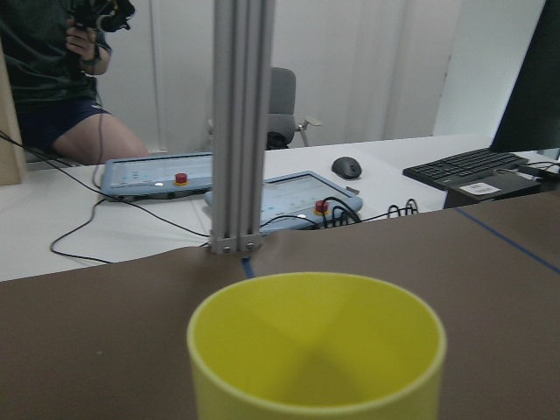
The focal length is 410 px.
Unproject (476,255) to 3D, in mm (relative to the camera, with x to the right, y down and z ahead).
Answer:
(266, 59, 549)

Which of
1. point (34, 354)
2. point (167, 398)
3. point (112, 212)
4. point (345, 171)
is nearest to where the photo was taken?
point (167, 398)

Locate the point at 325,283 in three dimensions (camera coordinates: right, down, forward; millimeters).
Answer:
(16, 25, 142)

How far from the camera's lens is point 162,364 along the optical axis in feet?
1.232

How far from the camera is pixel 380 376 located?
130 millimetres

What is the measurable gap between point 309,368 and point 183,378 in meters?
0.254

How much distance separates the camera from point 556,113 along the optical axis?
0.842 meters

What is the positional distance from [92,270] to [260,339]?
43.3 centimetres

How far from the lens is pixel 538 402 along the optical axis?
34.2 cm

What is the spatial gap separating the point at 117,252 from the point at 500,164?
887mm

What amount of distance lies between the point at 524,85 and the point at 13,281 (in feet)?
3.072

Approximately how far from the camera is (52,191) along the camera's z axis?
2.725 ft

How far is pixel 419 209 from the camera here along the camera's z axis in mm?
764

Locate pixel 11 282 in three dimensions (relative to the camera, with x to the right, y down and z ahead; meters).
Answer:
(-0.321, 0.084, 0.484)

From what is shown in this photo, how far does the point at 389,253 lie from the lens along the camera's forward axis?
0.553m

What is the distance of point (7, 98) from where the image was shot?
0.816 meters

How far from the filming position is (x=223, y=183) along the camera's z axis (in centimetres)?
51.2

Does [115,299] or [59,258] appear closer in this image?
[115,299]

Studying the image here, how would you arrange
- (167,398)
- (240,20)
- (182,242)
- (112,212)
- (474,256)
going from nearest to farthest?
1. (167,398)
2. (240,20)
3. (474,256)
4. (182,242)
5. (112,212)

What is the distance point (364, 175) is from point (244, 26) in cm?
57.9

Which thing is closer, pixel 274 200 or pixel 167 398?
pixel 167 398

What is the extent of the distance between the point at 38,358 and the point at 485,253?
0.541 metres
